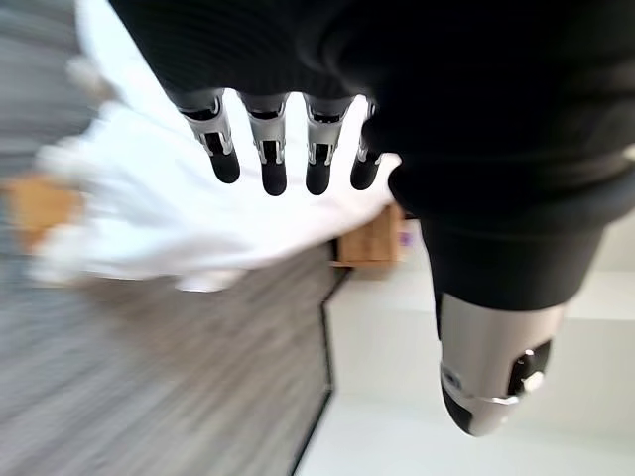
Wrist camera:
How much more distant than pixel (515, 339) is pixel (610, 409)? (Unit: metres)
Around 1.171 metres.
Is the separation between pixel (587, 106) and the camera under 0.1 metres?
Yes.
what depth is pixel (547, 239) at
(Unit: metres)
Around 0.066 metres.
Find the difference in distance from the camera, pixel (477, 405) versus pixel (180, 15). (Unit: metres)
Around 0.048 metres.
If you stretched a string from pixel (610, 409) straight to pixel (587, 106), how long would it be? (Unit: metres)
Around 1.776 metres.
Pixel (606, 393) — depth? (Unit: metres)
Around 1.239 metres.
